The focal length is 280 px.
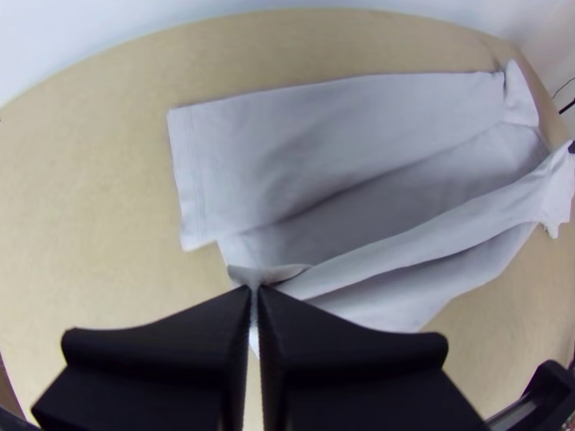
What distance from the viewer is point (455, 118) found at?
0.303 metres

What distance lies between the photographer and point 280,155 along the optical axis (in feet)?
0.778

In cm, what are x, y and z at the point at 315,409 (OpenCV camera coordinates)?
(0.5, 2.9, 3.4)

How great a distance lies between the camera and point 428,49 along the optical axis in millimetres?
339

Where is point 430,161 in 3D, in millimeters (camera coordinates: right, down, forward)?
(158, -58, 271)

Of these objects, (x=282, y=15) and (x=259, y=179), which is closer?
(x=259, y=179)

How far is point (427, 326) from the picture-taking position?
22.2 cm

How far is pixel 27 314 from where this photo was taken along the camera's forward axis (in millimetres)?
156

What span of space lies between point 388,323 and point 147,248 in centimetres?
21.1

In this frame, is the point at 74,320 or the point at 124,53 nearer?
the point at 74,320

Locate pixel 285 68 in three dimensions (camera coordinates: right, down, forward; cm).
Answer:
(0.2, -15.7, 26.5)

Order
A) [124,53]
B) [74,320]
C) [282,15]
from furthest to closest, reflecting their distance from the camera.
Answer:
1. [282,15]
2. [124,53]
3. [74,320]

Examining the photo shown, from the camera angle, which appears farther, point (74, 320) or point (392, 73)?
point (392, 73)

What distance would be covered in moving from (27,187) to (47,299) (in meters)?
0.117

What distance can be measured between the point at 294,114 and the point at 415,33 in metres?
0.310

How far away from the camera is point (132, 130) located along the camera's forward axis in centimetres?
21.8

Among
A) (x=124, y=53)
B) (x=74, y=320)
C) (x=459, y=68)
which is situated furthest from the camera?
(x=459, y=68)

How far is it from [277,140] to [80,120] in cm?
20.4

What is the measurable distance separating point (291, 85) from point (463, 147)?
0.742ft

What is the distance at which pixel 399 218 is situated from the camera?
0.243m

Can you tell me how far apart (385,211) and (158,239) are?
0.646ft

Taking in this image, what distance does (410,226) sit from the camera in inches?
9.55

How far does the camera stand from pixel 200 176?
0.220 meters
